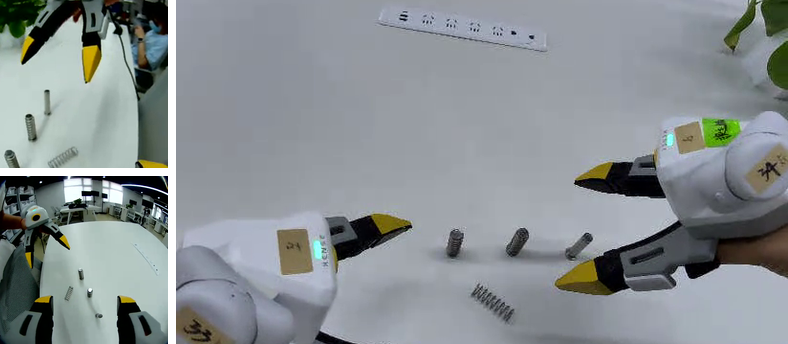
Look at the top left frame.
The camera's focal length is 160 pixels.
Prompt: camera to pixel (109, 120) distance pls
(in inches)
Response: 13.3 inches

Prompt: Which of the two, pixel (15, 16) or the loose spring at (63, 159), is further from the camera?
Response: pixel (15, 16)

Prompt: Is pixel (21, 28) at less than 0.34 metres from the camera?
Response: no

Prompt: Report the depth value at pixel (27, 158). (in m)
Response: 0.229 metres

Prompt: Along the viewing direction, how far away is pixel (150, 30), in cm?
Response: 117.2 centimetres

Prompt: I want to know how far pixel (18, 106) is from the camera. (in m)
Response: 0.340 metres

